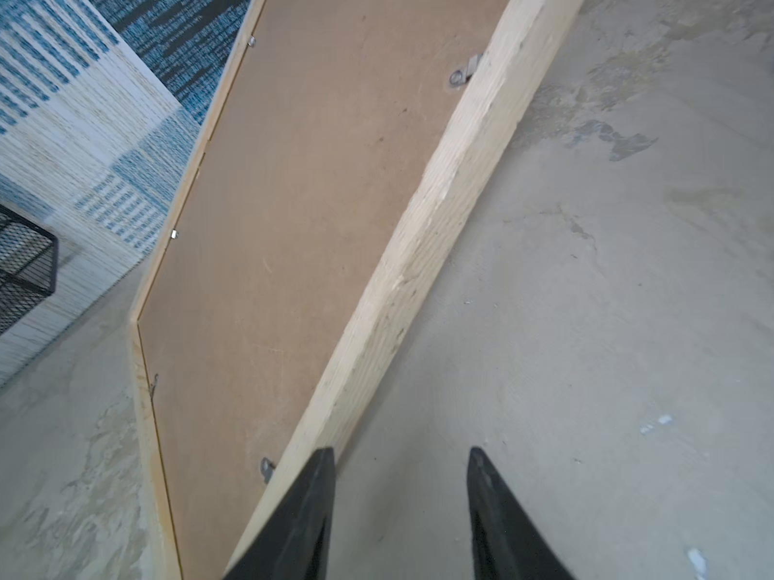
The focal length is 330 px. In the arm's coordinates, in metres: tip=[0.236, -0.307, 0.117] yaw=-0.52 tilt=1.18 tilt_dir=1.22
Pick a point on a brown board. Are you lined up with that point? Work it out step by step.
Brown board: at (342, 101)
Spot straight below the gripper: (471, 509)
Gap right in the picture ~ -0.015 m
Gap up in the picture ~ 0.162 m
Picture right, in the arm's axes = (cos(yaw), sin(yaw)) = (cos(-0.52), sin(-0.52)) = (0.868, -0.497)
Picture up, in the arm's axes = (-sin(yaw), cos(yaw)) = (0.497, 0.868)
Move = gap right * picture right + gap up * picture up = -0.015 * (0.868, -0.497) + 0.162 * (0.497, 0.868) = (0.067, 0.148) m
Goal = tip + move = (0.236, -0.307) + (0.067, 0.148) = (0.303, -0.159) m
Length of the move = sqrt(0.067**2 + 0.148**2) = 0.162 m
Lined up (within 0.02 m)? 0.162 >= 0.02, so no
